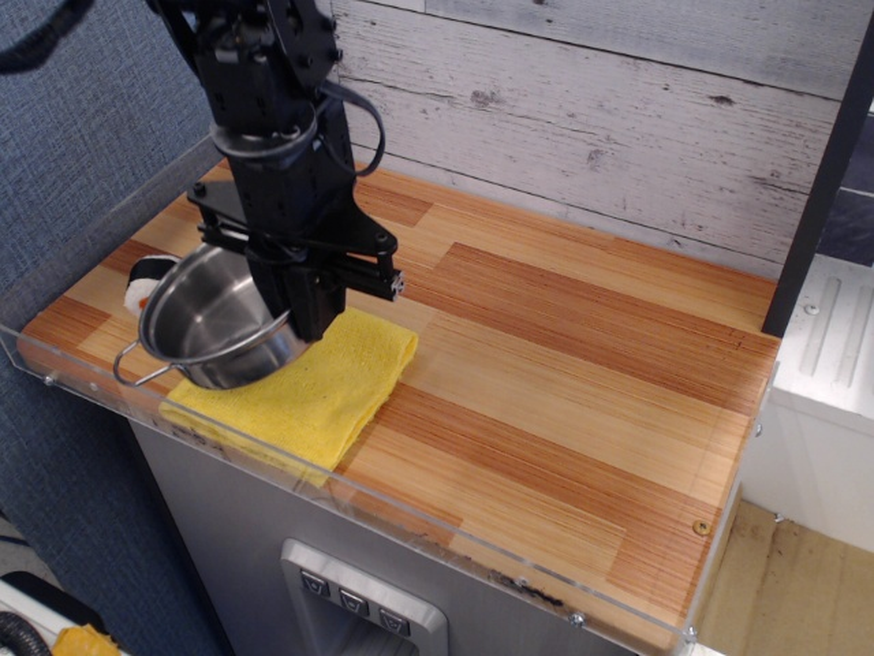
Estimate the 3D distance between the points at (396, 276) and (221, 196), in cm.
8.5
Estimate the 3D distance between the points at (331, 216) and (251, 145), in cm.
5.1
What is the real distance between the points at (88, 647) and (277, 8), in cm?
21.3
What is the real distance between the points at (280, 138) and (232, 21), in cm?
4.4
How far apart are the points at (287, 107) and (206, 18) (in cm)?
4.4
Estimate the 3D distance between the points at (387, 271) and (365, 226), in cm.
2.0
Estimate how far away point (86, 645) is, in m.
0.265
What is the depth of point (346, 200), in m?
0.351
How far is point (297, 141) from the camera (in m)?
0.306
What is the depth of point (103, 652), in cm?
26.3
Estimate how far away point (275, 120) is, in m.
0.299
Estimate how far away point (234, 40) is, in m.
0.289
